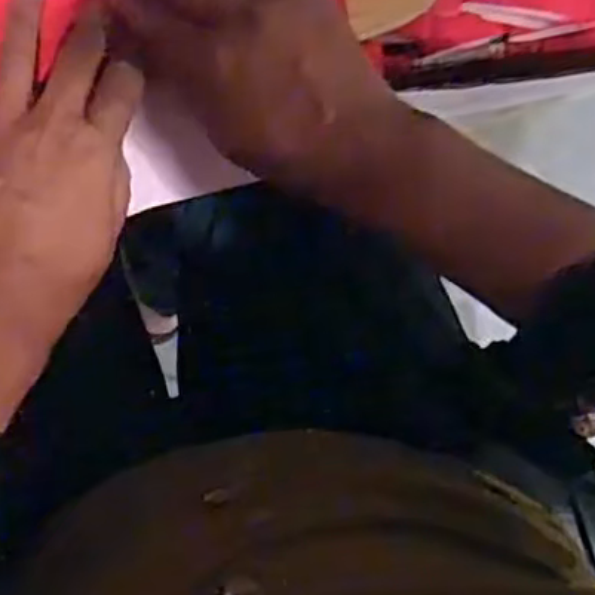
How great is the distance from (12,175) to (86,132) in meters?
0.038

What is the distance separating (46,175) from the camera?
364 mm

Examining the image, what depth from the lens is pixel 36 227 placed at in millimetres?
357

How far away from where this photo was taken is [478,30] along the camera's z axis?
0.723 meters

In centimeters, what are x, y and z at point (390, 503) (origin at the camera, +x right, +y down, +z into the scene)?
(3.3, 7.7, 34.7)

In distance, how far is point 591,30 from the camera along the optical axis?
0.741 meters

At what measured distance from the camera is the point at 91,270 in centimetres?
38.3

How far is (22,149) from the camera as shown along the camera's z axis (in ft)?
1.201

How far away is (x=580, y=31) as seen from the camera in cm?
74.0

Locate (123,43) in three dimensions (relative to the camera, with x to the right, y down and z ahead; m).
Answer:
(-0.084, -0.122, 0.420)

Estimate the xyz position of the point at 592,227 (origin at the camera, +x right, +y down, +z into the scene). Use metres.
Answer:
(0.117, -0.029, 0.388)

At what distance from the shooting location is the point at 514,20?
28.14 inches

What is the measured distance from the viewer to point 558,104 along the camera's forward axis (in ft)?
3.650
